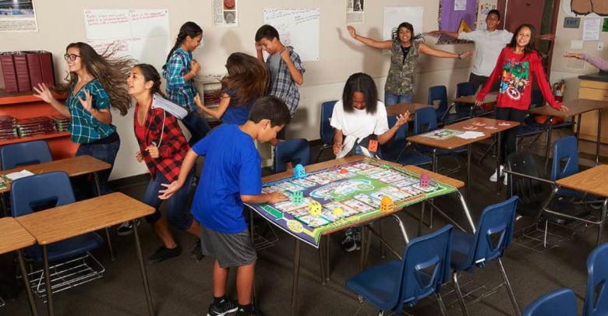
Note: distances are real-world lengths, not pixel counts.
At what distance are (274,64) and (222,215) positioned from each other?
2.55 m

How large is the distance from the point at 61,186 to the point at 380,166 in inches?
81.4

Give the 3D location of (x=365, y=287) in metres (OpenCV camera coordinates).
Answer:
(0.31, 0.64, 2.49)

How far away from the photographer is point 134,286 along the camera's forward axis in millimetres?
3436

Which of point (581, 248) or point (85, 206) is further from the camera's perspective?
point (581, 248)

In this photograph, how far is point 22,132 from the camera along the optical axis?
4289mm

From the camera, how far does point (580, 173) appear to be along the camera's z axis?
142 inches

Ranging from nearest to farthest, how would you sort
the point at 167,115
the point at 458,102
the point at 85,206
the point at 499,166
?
the point at 85,206 < the point at 167,115 < the point at 499,166 < the point at 458,102

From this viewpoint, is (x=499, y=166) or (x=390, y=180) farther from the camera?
(x=499, y=166)

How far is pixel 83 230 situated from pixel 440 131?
3290mm

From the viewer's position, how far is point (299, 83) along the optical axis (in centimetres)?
498

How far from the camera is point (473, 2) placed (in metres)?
8.47

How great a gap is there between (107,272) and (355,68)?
15.2 ft

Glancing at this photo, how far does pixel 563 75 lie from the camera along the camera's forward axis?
327 inches

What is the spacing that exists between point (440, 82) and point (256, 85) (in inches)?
208

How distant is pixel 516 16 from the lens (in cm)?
877

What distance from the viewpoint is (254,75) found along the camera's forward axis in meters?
4.02

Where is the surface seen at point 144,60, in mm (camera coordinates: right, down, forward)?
(-1647, -1011, 5191)

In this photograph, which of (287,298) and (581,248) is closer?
(287,298)

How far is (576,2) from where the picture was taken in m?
7.95

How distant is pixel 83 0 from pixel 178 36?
984mm

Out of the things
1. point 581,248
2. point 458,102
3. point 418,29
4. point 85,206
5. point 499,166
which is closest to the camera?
point 85,206

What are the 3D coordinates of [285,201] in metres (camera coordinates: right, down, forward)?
(-0.10, 0.24, 2.78)
